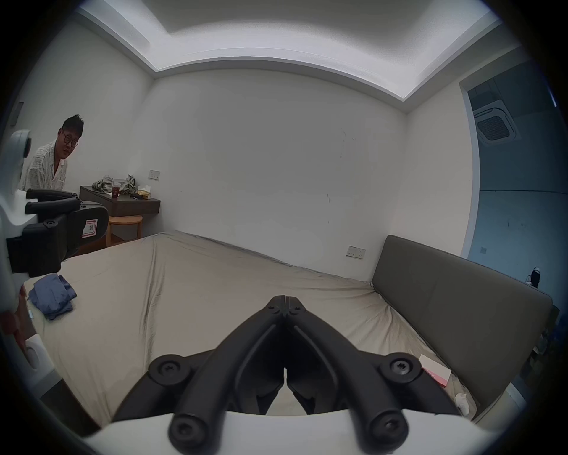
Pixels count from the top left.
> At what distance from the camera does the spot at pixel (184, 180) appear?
roughly 4.7 feet
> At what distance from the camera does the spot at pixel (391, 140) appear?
roughly 4.3 feet
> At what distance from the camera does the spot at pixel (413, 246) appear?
roughly 3.3 feet
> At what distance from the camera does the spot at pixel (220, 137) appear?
roughly 4.5 feet
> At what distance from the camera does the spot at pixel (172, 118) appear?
roughly 4.4 feet
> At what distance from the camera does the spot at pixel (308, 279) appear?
roughly 4.0 feet
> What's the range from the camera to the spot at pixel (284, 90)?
roughly 4.2 feet
